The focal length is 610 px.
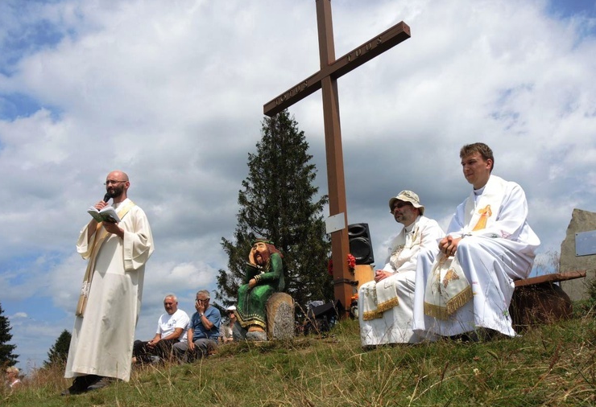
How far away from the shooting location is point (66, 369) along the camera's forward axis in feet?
20.9

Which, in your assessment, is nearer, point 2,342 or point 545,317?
point 545,317

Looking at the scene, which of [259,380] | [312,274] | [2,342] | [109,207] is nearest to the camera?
[259,380]

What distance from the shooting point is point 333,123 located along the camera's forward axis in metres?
10.2

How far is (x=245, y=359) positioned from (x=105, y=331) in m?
1.51

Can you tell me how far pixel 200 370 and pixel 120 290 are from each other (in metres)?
2.00

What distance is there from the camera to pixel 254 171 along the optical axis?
29547 mm

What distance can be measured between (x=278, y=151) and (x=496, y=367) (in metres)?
26.9

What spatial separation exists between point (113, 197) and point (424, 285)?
12.4 feet

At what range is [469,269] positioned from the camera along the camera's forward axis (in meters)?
4.75

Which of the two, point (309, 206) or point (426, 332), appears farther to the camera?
point (309, 206)

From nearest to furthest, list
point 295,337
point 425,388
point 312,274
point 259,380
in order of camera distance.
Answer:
point 425,388, point 259,380, point 295,337, point 312,274

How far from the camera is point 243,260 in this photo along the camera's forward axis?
27.0 metres

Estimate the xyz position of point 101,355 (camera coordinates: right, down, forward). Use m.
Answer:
(-2.04, 1.58, 6.30)

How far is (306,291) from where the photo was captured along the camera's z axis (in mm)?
25493

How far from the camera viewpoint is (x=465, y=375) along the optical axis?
128 inches

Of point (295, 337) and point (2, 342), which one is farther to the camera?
point (2, 342)

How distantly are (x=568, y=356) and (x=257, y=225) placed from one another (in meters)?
25.2

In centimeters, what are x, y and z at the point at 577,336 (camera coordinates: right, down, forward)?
(176, 84, 383)

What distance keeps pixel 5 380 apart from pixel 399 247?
17.9 feet

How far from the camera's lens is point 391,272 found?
6.14 metres

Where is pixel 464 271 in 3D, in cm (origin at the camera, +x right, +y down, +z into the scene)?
(132, 54, 481)

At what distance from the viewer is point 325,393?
3326mm
